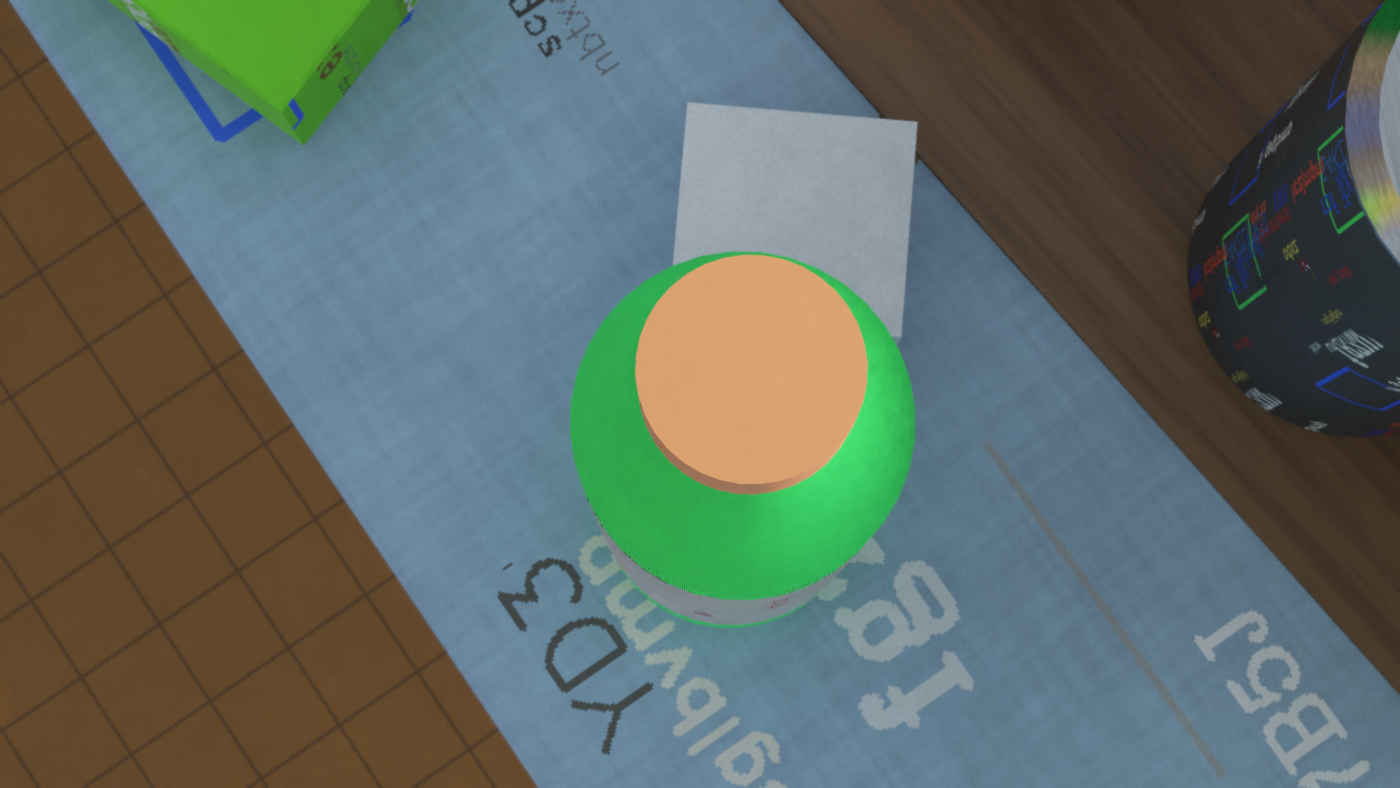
1. Depth order question: does the point at (893, 271) come after the bottle at pixel (740, 434) going away from the camera? (yes/no)
Yes.
2. Give an estimate of the distance between the bottle at pixel (740, 434) and the block at pixel (802, 195). Answer in centimeters.
Around 15.8 cm.
3. From where this photo was taken, how far away is the block at pixel (802, 195), in centimeters?
Around 45.0 cm.
4. Now determine: the point at (82, 294) or the point at (287, 64), which is farther from the camera?
The point at (82, 294).
5. Say whether the point at (709, 533) is located less than 80 cm from the camera that shot this. (yes/no)
Yes.
6. Quick sanity check: the point at (1361, 376) more than 29 cm out from the camera? (yes/no)
Yes.
7. Depth to the point at (899, 504), please. Answer in centimeters.
Around 46.6 cm.
8. Where along the depth axis is the point at (227, 370), counting from the camera, in centimeters?
Around 127.8 cm.
